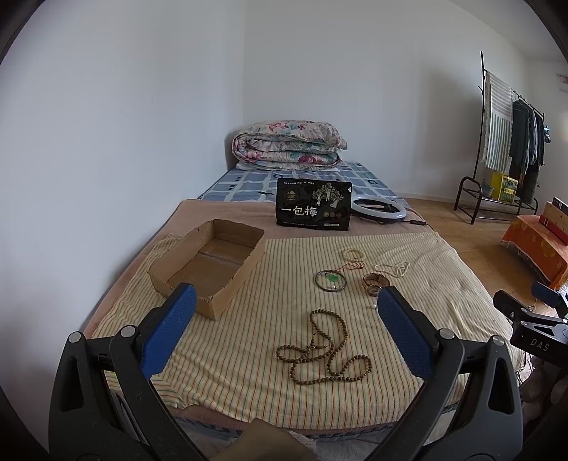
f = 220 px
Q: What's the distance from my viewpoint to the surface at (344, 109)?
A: 64.8 inches
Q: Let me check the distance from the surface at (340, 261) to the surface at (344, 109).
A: 62.5 inches
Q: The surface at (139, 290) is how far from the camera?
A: 15.9 inches
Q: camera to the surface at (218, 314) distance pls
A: 14.4 inches
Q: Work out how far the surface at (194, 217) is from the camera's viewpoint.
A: 29.0 inches
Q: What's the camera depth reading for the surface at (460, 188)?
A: 64.0 inches
